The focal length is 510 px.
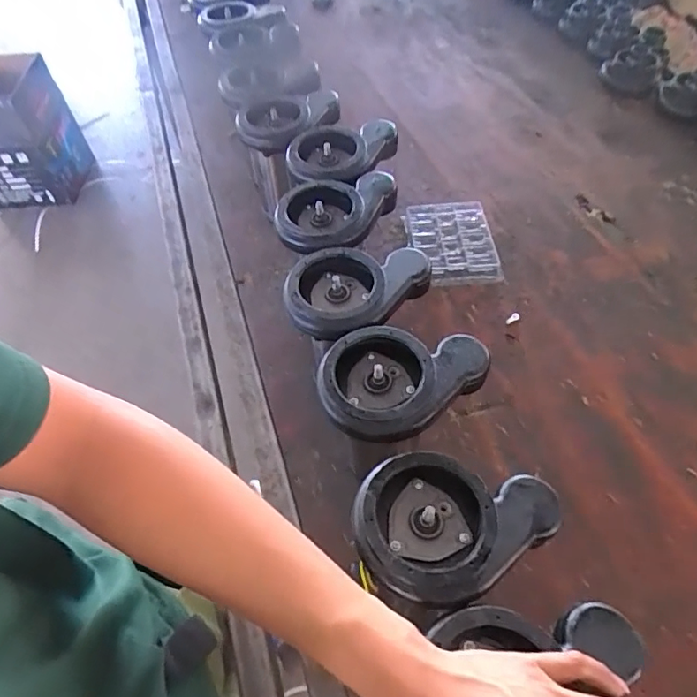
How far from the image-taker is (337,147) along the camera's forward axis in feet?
2.421

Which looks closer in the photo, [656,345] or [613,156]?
[656,345]

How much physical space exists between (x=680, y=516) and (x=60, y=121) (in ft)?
8.223

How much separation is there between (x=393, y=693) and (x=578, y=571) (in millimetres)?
359

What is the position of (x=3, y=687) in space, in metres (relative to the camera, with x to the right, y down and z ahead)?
(-0.165, 0.162, 0.245)

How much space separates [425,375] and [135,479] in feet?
0.945

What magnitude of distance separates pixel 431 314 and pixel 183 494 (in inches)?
22.72

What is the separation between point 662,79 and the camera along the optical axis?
3.627ft

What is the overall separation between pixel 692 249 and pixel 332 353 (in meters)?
0.742

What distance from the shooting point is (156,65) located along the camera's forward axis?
4.602 ft

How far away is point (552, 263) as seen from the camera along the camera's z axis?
859mm

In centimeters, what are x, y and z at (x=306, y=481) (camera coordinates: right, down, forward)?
(-5.2, 16.2, 63.1)

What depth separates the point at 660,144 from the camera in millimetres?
1026

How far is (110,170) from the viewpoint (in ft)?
7.756

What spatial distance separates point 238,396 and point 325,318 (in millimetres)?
228

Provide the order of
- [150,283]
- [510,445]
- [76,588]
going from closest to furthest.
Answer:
[76,588]
[510,445]
[150,283]

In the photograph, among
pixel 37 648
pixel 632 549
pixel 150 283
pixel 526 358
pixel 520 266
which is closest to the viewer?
pixel 37 648

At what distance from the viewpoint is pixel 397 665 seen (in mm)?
294

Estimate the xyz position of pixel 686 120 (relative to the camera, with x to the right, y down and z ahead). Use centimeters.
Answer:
(67.3, -45.4, 102.7)

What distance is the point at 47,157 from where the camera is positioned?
203.1 centimetres

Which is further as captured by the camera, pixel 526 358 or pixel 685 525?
pixel 526 358

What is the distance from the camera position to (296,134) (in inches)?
30.11

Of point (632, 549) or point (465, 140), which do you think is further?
point (465, 140)
